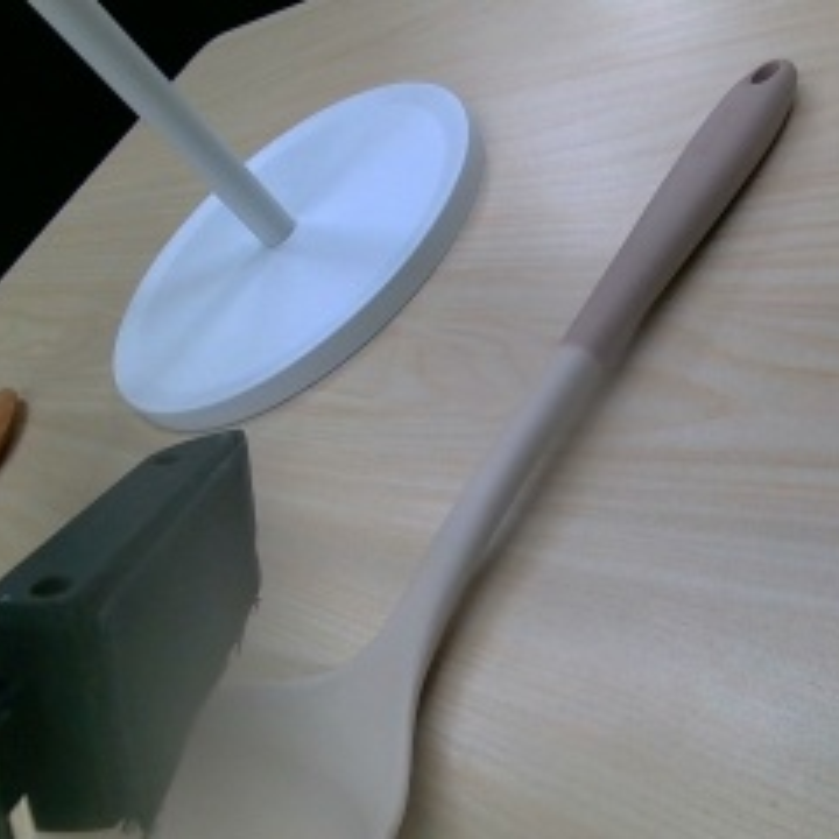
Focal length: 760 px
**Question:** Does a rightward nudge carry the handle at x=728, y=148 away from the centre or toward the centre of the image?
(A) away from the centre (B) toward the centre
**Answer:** (A) away from the centre

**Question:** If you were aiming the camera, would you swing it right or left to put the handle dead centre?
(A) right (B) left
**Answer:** (A) right

